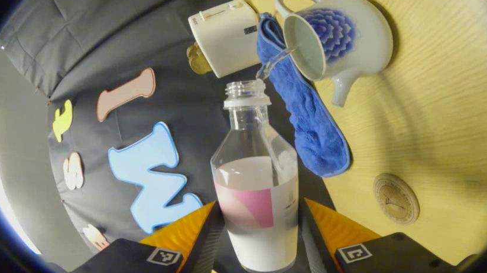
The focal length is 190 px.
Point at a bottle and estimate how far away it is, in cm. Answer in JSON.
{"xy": [256, 178], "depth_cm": 10.1}
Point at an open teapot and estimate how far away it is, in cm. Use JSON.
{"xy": [341, 39], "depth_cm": 11.1}
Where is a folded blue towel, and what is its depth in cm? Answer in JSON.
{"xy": [306, 119], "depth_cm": 36.8}
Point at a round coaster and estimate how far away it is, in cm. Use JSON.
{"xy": [396, 198], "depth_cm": 18.9}
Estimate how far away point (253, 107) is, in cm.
11.0
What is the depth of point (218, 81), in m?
0.598
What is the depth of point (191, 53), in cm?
45.6
